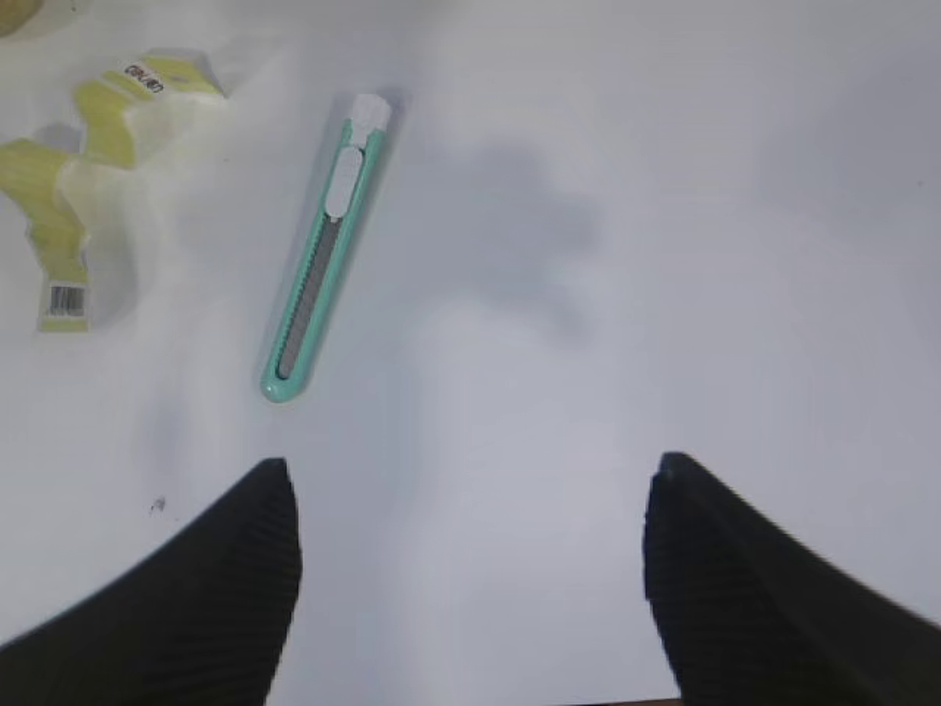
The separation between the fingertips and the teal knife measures 7.1 inches.
